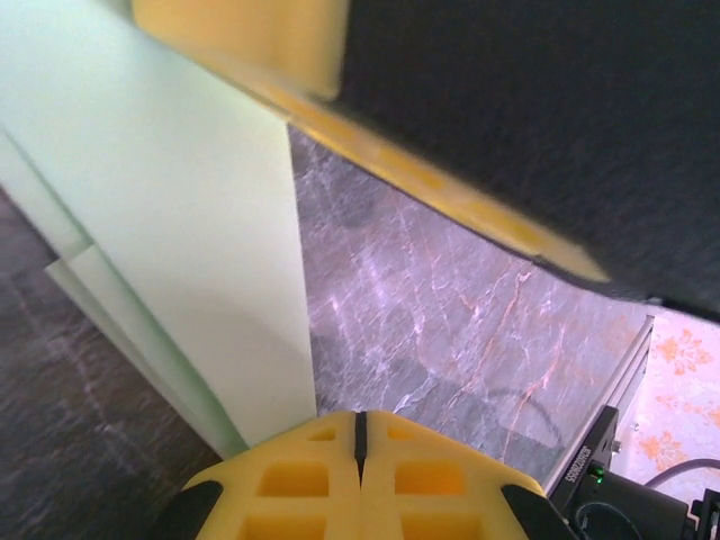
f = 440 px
Pixel (584, 383) — depth?
[a] 2.7 inches
[b] 11.8 inches
[c] 24.8 inches
[d] 5.6 inches
=> b
How much is the distance from the paper near (180, 224) to the tabletop near (429, 314)?
[a] 3.1 inches
[b] 6.2 inches
=> a
How far into the scene is the paper near (180, 224), counting from the camera?
[a] 2.5 inches
[b] 1.3 inches
=> a
Estimate depth: the tabletop near (429, 314).
[a] 8.3 inches
[b] 2.9 inches
[c] 4.9 inches
=> c
Who's farther from the camera here, pixel (358, 343) or pixel (172, 381)?
[a] pixel (172, 381)
[b] pixel (358, 343)
=> b
farther from camera: pixel (330, 383) or pixel (143, 368)?
[a] pixel (330, 383)
[b] pixel (143, 368)
=> a
Pixel (143, 368) from pixel (584, 383), distance?
[a] 12.1 inches
[b] 7.4 inches
=> a
What's the range from the camera to pixel (286, 336)?
[a] 1.4 inches
[b] 2.1 inches
[c] 3.2 inches
[d] 4.8 inches
=> c
